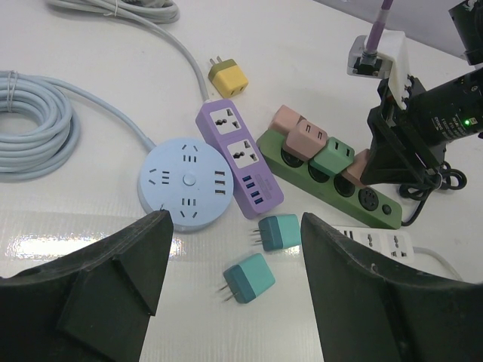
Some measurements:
(1) Rotate the picture so its left edge becomes the top. Is the green power strip located at column 381, row 213 now above or below the round blue socket hub?
Solution: below
(2) Which direction should a lid resting on the round blue socket hub be shifted in the image to cover the green power strip located at column 381, row 213 instead, left or right?
Solution: right
(3) In which direction, rightward or leftward from the camera, would a sideways sweep of the white power strip located at column 393, row 244 bring it into contact with the yellow plug?
Solution: leftward
(4) To drag the yellow plug away from the white power strip located at column 393, row 244, should I pull it leftward in the picture?
Solution: yes
